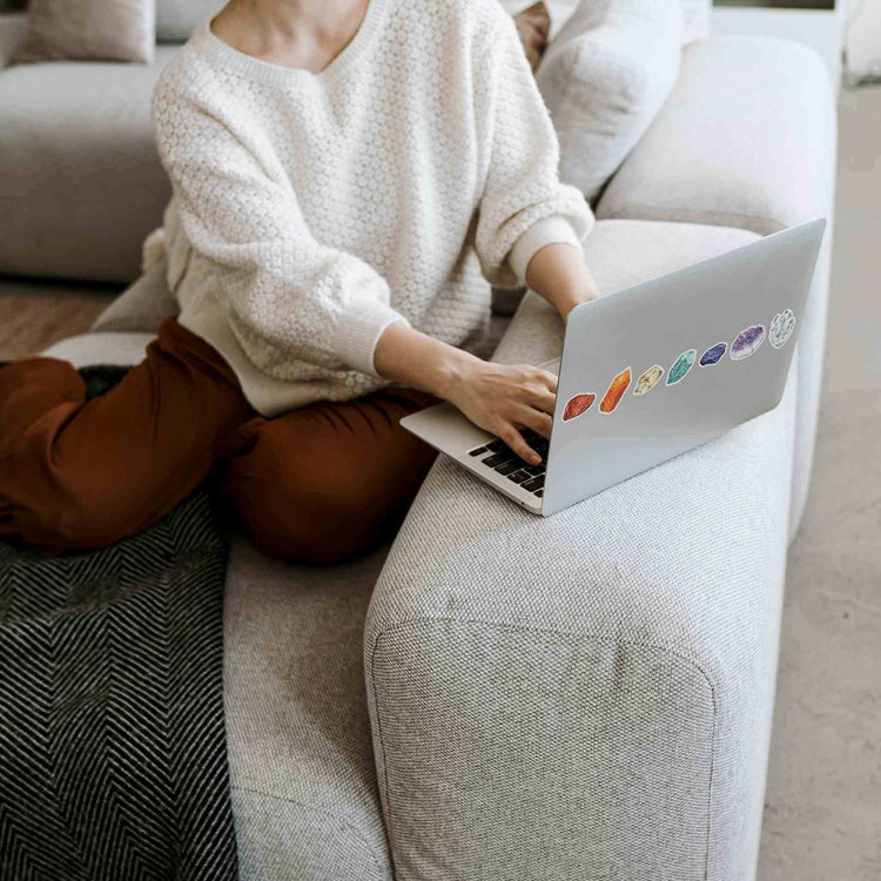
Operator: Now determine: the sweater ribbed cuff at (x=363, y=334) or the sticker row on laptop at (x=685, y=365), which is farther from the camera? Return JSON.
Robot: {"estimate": "sweater ribbed cuff"}
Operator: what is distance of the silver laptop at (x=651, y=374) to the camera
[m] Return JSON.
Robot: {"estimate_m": 1.471}
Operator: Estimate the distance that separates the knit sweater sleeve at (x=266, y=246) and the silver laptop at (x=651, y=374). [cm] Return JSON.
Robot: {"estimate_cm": 53.4}
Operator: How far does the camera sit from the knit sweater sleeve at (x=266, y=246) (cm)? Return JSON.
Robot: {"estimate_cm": 181.4}
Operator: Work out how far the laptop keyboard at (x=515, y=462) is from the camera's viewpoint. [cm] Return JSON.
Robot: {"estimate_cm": 160.8}
